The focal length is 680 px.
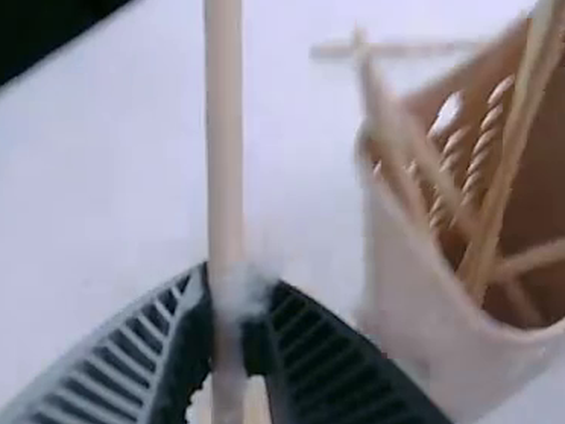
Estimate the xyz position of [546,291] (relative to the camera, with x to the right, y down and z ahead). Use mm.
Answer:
(112, 33, 299)

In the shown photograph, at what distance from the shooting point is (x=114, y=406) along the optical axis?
9.4 centimetres

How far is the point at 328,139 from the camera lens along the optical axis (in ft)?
1.20

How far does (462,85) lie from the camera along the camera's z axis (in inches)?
8.52

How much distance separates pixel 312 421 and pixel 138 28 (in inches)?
13.77

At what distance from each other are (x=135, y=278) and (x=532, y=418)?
192 mm

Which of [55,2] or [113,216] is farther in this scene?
[55,2]

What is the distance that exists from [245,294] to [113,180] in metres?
0.26

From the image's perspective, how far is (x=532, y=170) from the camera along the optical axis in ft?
0.87

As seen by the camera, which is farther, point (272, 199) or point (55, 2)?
point (55, 2)

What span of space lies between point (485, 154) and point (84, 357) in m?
0.19

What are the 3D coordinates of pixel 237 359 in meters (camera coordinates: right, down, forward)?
(-0.008, 0.027, 0.128)

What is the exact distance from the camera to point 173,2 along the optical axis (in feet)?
1.34

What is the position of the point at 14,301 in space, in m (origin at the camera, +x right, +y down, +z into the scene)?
(-0.135, 0.045, 0.347)

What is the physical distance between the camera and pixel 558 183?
0.837ft

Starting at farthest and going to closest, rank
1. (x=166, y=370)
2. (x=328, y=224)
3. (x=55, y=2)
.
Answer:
(x=55, y=2), (x=328, y=224), (x=166, y=370)

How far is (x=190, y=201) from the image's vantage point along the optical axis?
0.36 meters

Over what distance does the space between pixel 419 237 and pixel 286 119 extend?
0.624 ft

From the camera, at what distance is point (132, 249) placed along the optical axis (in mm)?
352

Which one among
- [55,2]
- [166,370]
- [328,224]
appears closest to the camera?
[166,370]

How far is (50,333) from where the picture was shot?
0.34 meters

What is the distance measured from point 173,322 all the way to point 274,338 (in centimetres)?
1.7

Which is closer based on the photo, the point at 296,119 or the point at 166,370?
the point at 166,370
